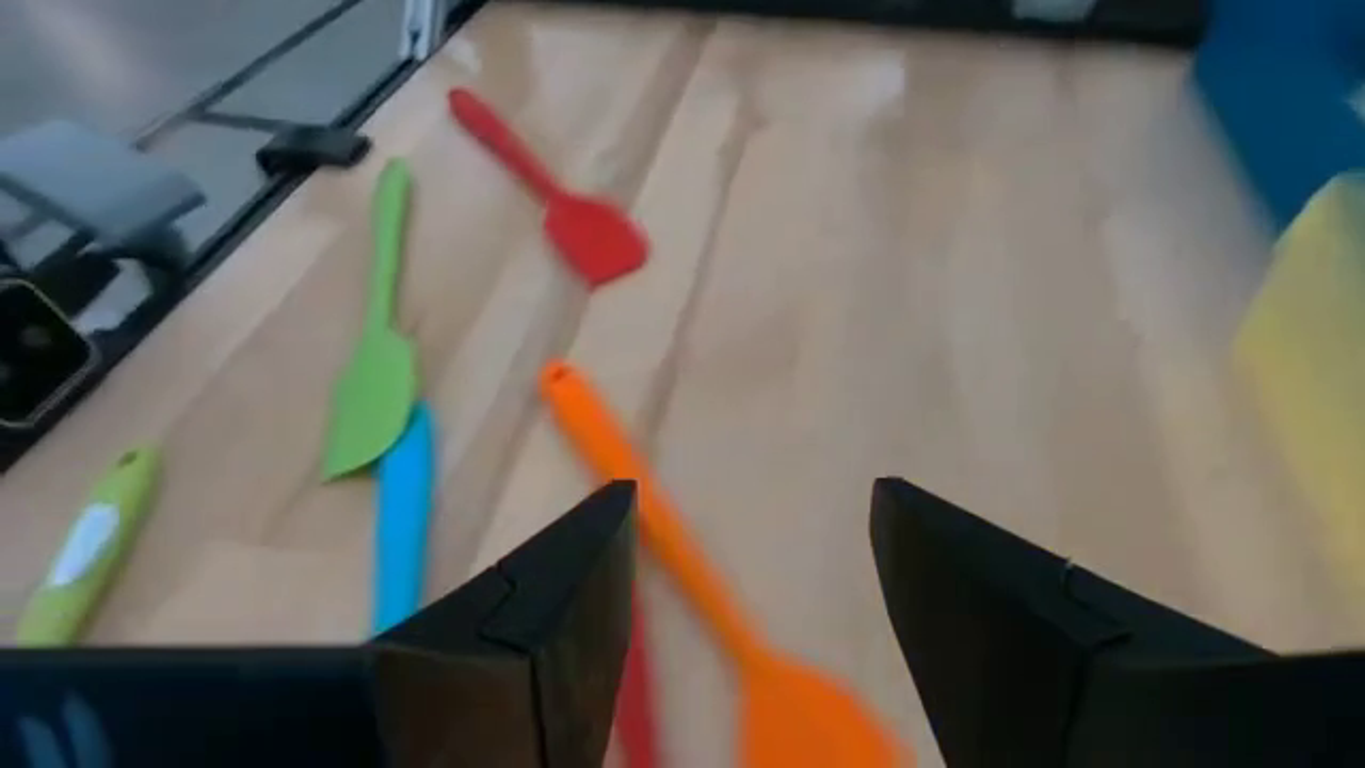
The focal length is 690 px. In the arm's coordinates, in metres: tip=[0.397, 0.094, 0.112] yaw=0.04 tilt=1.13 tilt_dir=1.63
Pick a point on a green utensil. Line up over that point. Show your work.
Green utensil: at (65, 600)
Going straight down, the gripper lands at: (743, 730)
Error right in the image ≈ -0.209 m
Error up in the image ≈ 0.036 m
Image right, in the arm's axes = (cos(yaw), sin(yaw)) = (cos(0.04), sin(0.04)) = (0.999, 0.040)
Image up, in the arm's axes = (-sin(yaw), cos(yaw)) = (-0.040, 0.999)
Move = error right × image right + error up × image up = -0.209 × (0.999, 0.040) + 0.036 × (-0.040, 0.999) = (-0.210, 0.028) m
Goal = tip + move = (0.397, 0.094) + (-0.210, 0.028) = (0.187, 0.122) m
Length of the move = √((-0.210)² + 0.028²) = 0.212 m
Already lined up (within 0.02 m)? 0.212 ≥ 0.02, so no
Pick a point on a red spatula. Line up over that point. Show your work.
Red spatula: at (593, 235)
Going straight down, the gripper lands at: (743, 730)
Error right in the image ≈ -0.059 m
Error up in the image ≈ 0.221 m
Image right, in the arm's axes = (cos(yaw), sin(yaw)) = (cos(0.04), sin(0.04)) = (0.999, 0.040)
Image up, in the arm's axes = (-sin(yaw), cos(yaw)) = (-0.040, 0.999)
Move = error right × image right + error up × image up = -0.059 × (0.999, 0.040) + 0.221 × (-0.040, 0.999) = (-0.068, 0.218) m
Goal = tip + move = (0.397, 0.094) + (-0.068, 0.218) = (0.329, 0.312) m
Length of the move = √((-0.068)² + 0.218²) = 0.228 m
Already lined up (within 0.02 m)? 0.228 ≥ 0.02, so no
